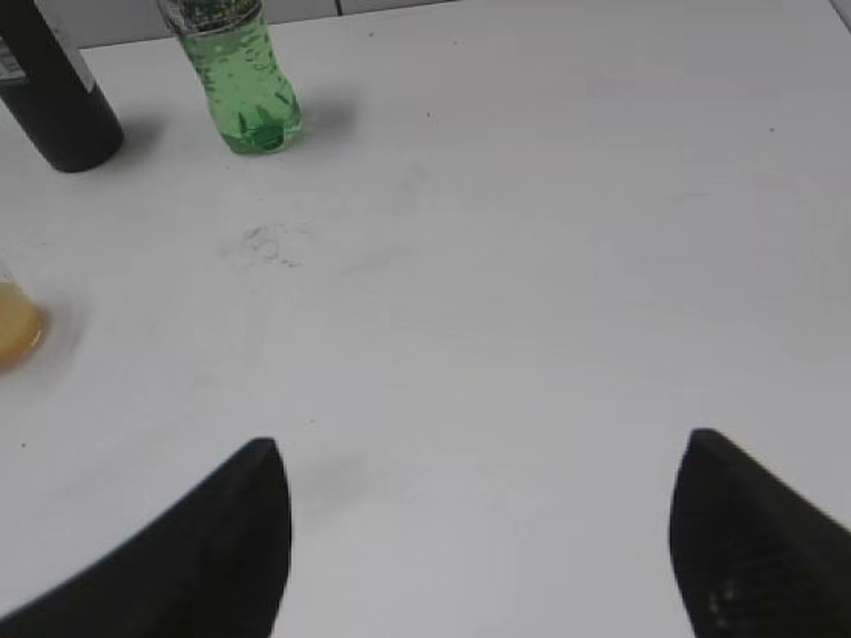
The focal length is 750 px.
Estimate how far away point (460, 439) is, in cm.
38.3
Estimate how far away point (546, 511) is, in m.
0.355
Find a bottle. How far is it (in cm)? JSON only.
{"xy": [46, 83], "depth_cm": 50.0}
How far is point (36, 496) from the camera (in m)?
0.388
